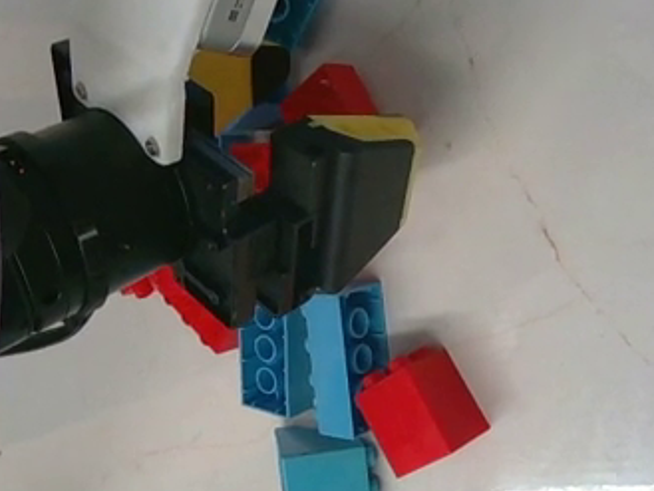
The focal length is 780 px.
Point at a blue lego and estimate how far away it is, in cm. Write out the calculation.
Pixel: (328, 472)
Opposite edges: (280, 476), (373, 466)
Size in pixels = √((373 − 280)² + (476 − 466)²) = 94 px
True size ≈ 4.3 cm
Depth = focal length × true size ÷ size in pixels = 780 × 4.3 ÷ 94 = 35.7 cm
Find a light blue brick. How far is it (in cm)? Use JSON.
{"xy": [271, 352], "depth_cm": 37.9}
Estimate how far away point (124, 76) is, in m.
0.23
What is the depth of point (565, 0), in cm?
27.4
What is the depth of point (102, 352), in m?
0.50
